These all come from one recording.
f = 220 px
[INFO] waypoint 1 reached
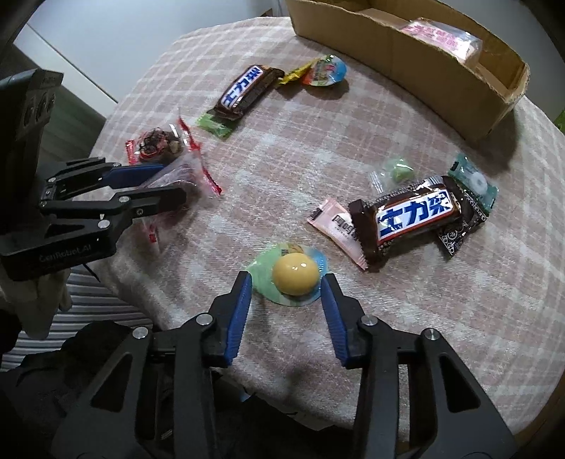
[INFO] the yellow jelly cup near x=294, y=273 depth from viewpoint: 120 millimeters
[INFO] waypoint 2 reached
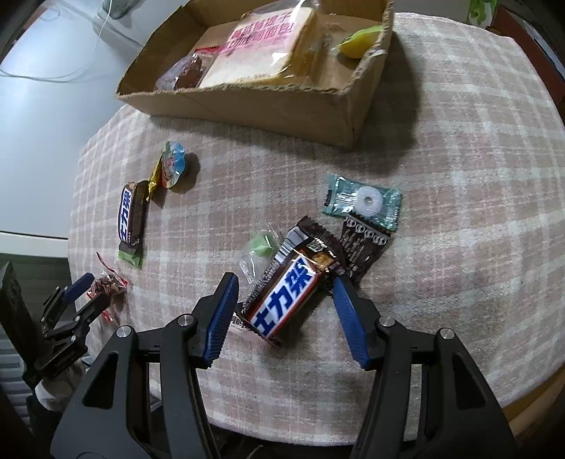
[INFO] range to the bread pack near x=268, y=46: 117 millimeters
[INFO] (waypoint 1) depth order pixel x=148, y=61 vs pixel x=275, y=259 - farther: pixel x=148, y=61
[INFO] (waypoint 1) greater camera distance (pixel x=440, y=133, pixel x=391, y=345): pixel x=440, y=133
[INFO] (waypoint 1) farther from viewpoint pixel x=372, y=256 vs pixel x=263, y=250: pixel x=263, y=250
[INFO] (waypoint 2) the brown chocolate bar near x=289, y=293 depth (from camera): 114 millimeters
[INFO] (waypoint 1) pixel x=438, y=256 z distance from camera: 115 millimeters
